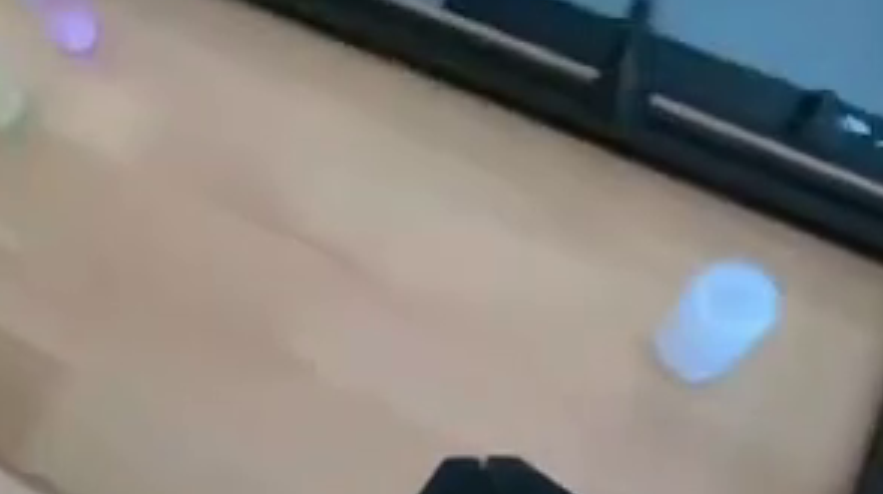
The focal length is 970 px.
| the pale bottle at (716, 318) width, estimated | 3.3 centimetres. |
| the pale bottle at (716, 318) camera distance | 35.8 centimetres. |
